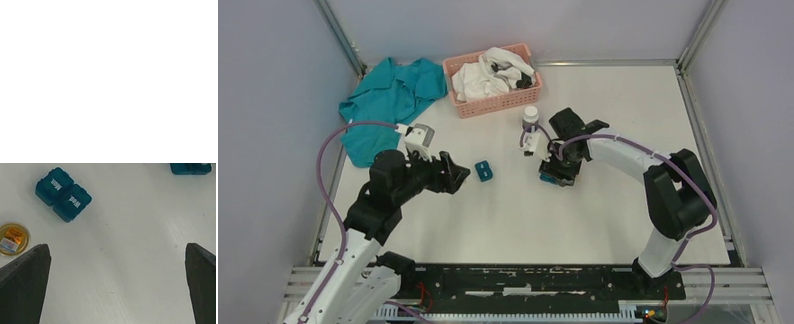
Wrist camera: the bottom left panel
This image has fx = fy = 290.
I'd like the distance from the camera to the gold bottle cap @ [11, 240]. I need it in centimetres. 30.9 centimetres
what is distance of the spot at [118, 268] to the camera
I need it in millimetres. 355 millimetres
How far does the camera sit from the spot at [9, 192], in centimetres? 33.1 centimetres
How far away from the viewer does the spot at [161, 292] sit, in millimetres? 367 millimetres
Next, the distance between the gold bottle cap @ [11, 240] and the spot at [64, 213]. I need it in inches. 2.4 inches
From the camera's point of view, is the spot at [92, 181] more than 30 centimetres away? yes
